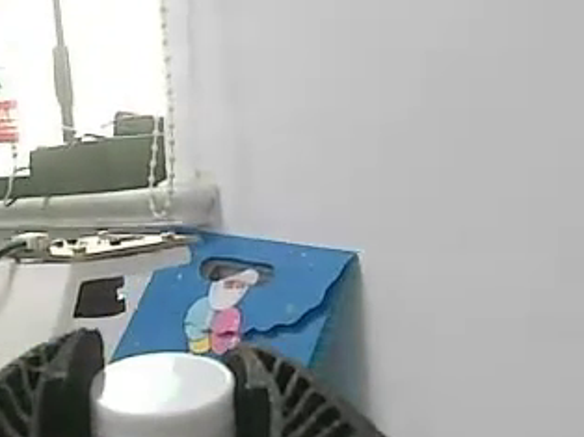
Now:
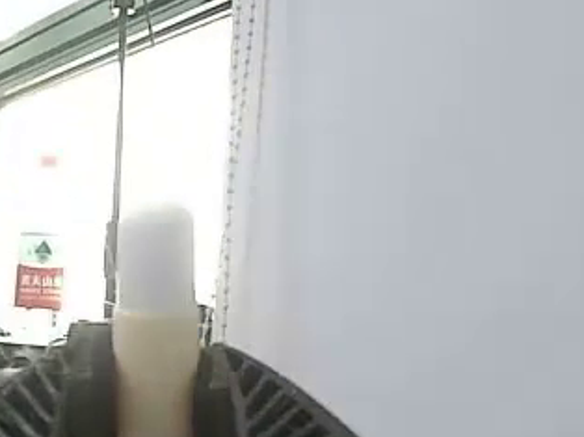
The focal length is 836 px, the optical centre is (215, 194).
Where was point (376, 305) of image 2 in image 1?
[317, 87]
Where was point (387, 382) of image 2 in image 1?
[334, 158]
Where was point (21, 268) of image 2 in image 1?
out of view
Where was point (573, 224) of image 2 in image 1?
out of view
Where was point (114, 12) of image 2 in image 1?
out of view
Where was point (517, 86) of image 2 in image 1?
out of view
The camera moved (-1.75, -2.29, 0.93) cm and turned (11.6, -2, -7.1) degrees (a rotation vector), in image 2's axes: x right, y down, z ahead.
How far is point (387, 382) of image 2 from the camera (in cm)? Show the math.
Match in image 1: (334, 158)
Lens distortion: small
Corrected for the turn = (334, 158) rotated by (-11.6, 2, 7.1) degrees = (359, 346)
Shift in y = 346 − 382 = -36 px
Pixels from centre = 346 − 194 = 152 px
Depth = (focal length × move down − pixels from centre × move ahead) ÷ shift = (836 × (-2.29) − 152 × 0.93) ÷ (-36) = (-1914.44 − 141.36) ÷ (-36) = -2055.8 ÷ (-36) = 57.1 cm
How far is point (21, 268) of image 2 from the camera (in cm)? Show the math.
Match in image 1: out of view, so can't triangulate
Depth ≈ 95.9 cm
